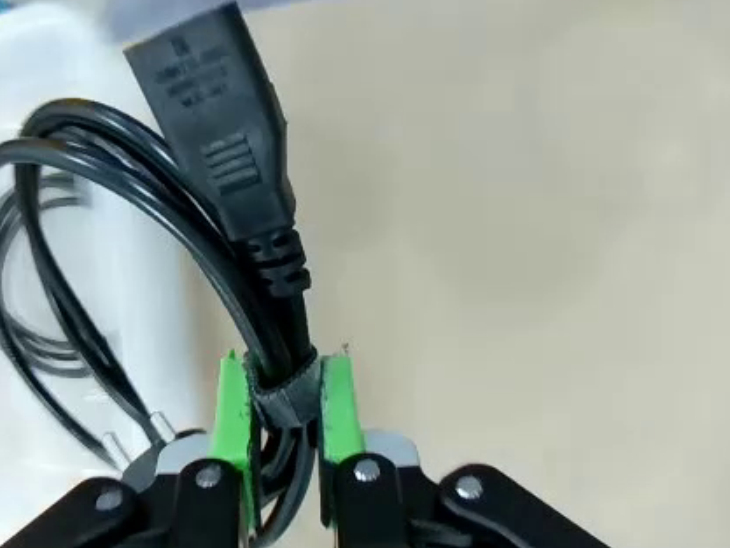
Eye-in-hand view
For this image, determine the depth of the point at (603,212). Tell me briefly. Seen from the camera, the point at (603,212) lies at a depth of 37 cm.
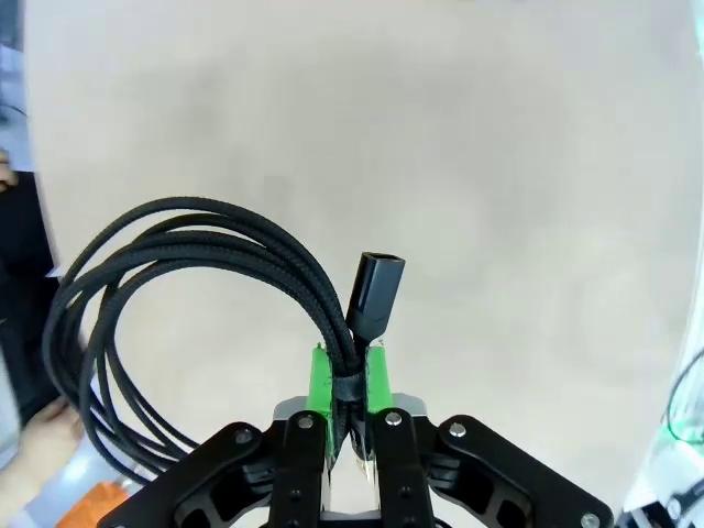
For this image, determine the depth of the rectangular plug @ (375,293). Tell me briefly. Seen from the camera, the rectangular plug @ (375,293) lies at a depth of 14 cm.
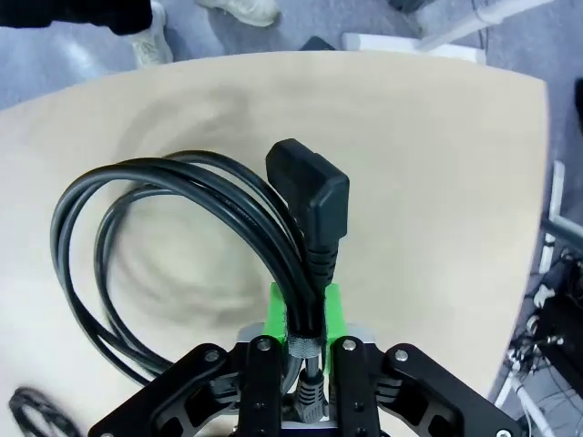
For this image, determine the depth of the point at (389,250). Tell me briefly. Seen from the camera, the point at (389,250) lies at a depth of 20 cm.
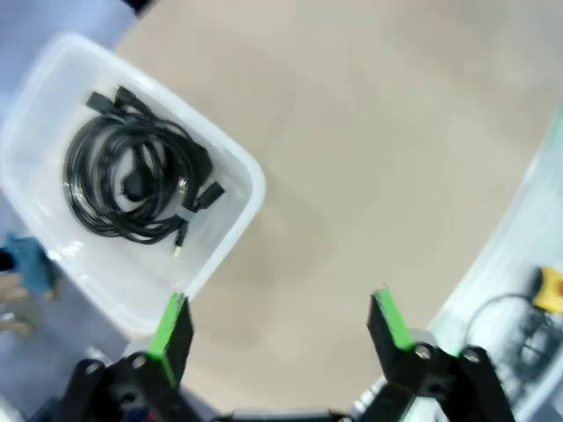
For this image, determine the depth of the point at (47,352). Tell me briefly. Seen from the camera, the point at (47,352) lies at a depth of 137 cm.
